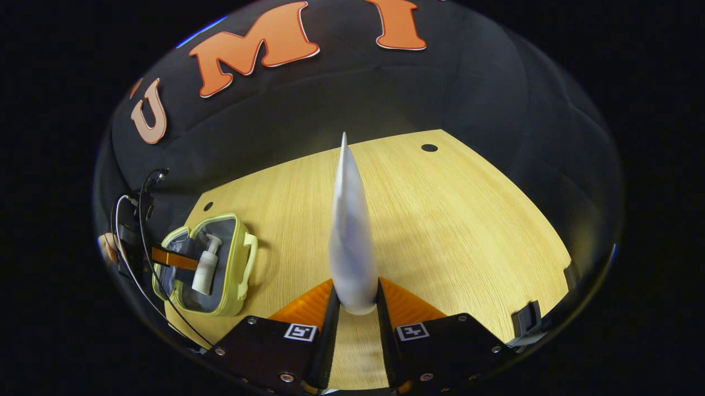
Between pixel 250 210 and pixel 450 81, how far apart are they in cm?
82.0

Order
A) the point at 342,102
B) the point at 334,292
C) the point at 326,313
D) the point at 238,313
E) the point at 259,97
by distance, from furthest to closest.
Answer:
1. the point at 342,102
2. the point at 259,97
3. the point at 238,313
4. the point at 334,292
5. the point at 326,313

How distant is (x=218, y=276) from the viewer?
0.278 metres

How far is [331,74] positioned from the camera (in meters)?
0.378

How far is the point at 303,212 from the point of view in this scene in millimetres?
419

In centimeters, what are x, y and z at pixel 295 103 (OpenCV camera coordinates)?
(-16.5, -31.1, 43.0)

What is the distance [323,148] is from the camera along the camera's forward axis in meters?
0.590

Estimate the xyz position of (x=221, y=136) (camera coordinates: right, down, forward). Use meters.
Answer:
(-0.429, -0.232, 0.433)

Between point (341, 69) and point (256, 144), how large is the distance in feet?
1.235

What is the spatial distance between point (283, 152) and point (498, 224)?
0.660m

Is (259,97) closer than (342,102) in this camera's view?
Yes

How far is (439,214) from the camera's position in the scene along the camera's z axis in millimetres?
341

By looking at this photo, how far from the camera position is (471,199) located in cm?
34.7

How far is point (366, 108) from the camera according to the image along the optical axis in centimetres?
49.3

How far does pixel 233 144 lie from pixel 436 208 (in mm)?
639

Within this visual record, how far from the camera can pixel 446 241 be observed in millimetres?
294

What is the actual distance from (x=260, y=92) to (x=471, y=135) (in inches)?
30.18

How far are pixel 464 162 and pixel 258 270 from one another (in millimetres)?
623

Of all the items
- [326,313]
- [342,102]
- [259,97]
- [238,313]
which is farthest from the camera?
[342,102]

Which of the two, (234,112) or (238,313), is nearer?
(238,313)

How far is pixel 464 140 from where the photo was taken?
604 millimetres

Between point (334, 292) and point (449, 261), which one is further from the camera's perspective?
point (449, 261)

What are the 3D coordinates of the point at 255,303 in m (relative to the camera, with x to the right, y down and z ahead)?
(-0.192, 0.234, 0.254)
